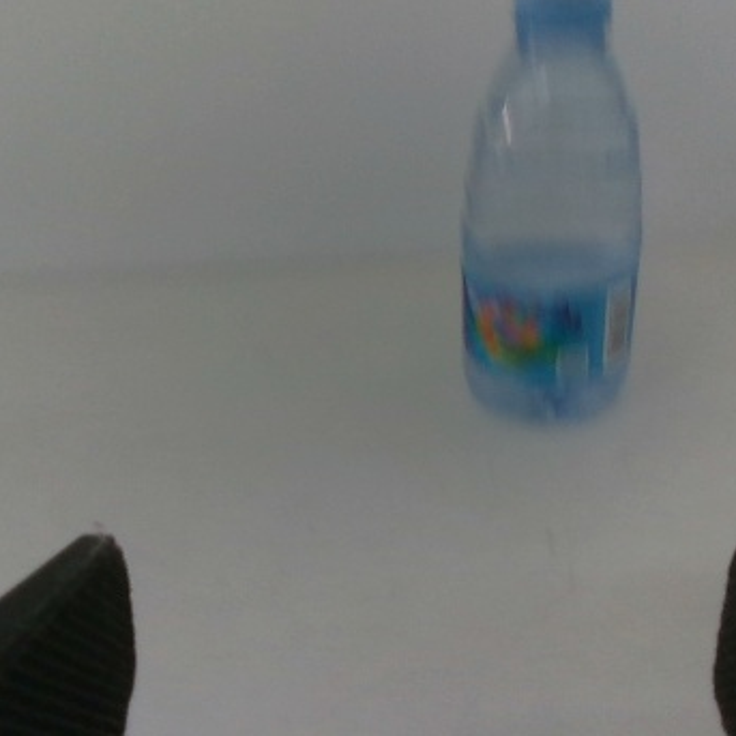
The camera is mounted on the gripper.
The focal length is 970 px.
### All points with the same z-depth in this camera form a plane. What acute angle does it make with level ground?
about 59 deg

